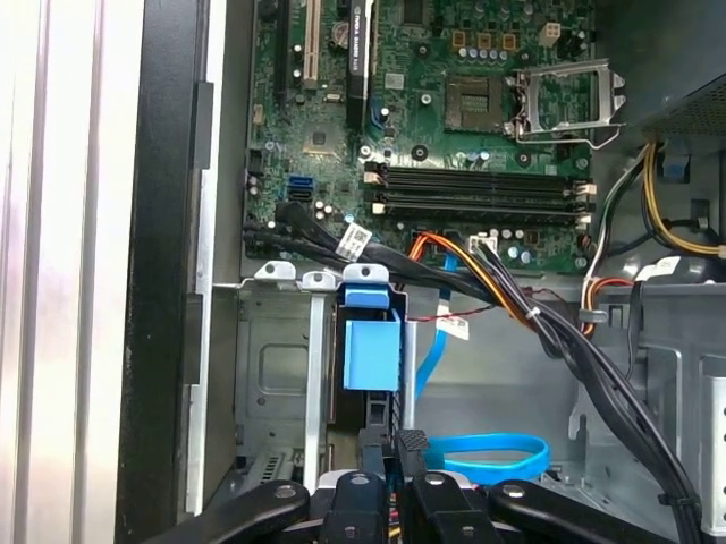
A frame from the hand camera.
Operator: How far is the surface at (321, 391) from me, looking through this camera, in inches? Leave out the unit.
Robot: 6.8
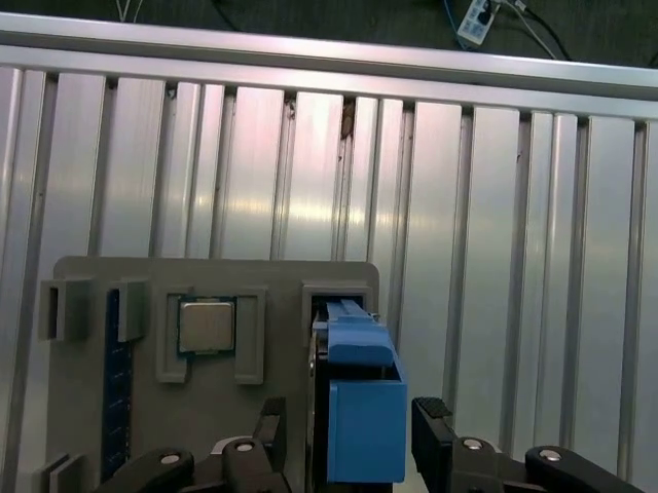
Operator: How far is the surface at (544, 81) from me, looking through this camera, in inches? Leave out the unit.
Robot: 10.9
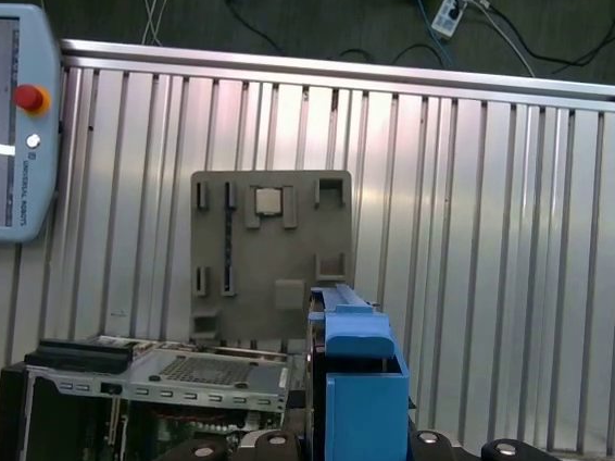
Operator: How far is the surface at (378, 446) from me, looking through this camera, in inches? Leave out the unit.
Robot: 4.2
